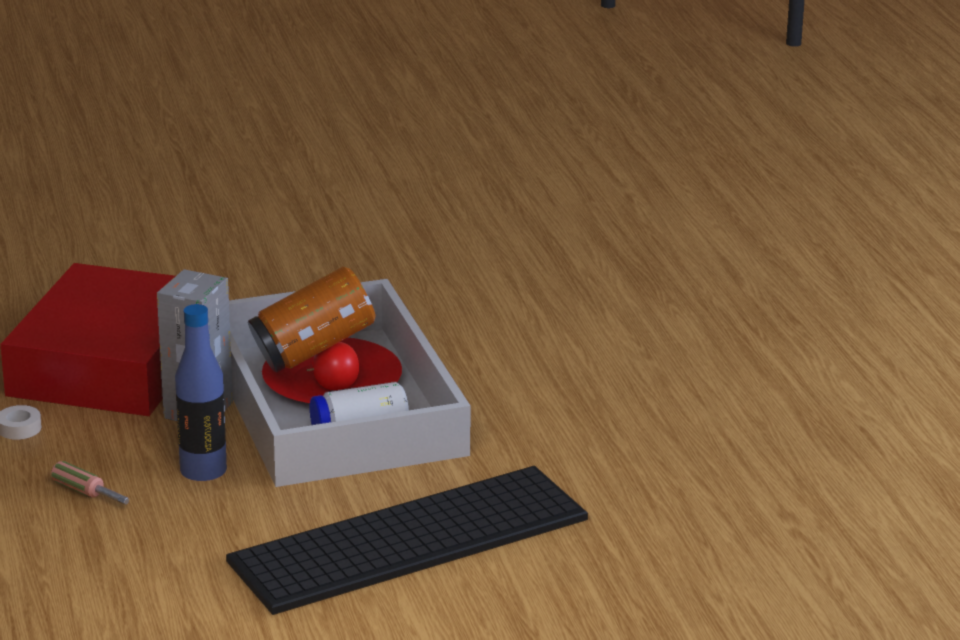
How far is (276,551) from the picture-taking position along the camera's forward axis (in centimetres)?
301.9

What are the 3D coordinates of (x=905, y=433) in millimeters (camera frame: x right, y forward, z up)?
(564, 3318, -151)

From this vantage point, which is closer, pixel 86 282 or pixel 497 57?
pixel 86 282

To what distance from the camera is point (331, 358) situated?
11.002ft

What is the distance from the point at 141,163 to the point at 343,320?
87.0 centimetres

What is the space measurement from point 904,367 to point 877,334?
0.10 metres

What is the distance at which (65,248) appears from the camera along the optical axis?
3786 mm

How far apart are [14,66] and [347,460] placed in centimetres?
153.0

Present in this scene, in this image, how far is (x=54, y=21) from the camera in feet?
15.19

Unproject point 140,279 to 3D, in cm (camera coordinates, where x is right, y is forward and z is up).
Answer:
(-47.7, 351.6, 5.7)

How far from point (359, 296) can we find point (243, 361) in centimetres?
17.6

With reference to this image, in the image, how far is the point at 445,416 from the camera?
321.6 cm

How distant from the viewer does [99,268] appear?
3.54 meters

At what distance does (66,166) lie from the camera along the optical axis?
405.3 centimetres

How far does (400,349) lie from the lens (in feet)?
11.41

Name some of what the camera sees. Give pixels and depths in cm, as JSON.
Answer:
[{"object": "jar", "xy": [312, 319], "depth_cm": 330.8}, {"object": "keyboard", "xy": [404, 539], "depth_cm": 304.6}]

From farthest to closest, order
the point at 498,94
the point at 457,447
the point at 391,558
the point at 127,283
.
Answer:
the point at 498,94 → the point at 127,283 → the point at 457,447 → the point at 391,558

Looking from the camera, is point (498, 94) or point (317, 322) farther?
point (498, 94)
